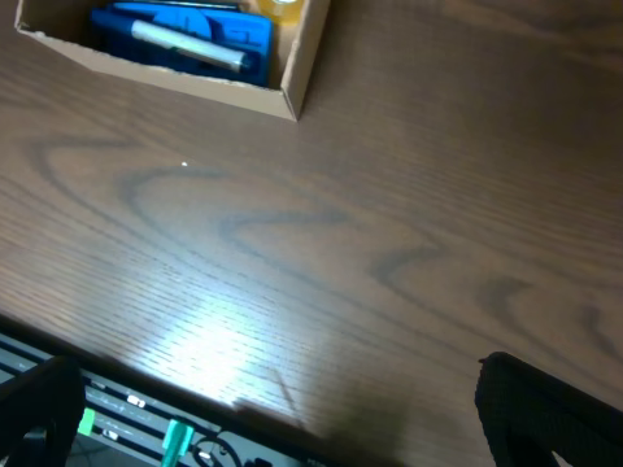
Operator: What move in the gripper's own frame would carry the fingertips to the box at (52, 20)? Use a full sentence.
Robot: To bring the fingertips to the box, the gripper must move 16.5 centimetres to the left, 8.5 centimetres up and 26.9 centimetres forward.
